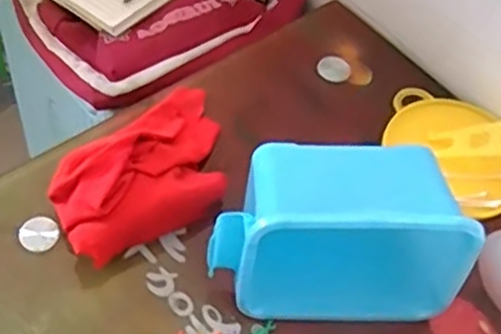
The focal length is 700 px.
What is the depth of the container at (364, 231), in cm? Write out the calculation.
Edge pixels: (213, 229), (486, 236)
Physical size ~ 22.0 cm
Size in the image = sqrt((486 - 213)**2 + (236 - 229)**2) = 273 px
Distance from the camera = focal length * physical size / size in the image = 700 * 22.0 / 273 = 56.4 cm
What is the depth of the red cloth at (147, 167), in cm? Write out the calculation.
Edge pixels: (54, 211), (219, 128)
Physical size ~ 16.7 cm
Size in the image = sqrt((219 - 54)**2 + (211 - 128)**2) = 185 px
Distance from the camera = focal length * physical size / size in the image = 700 * 16.7 / 185 = 63.2 cm
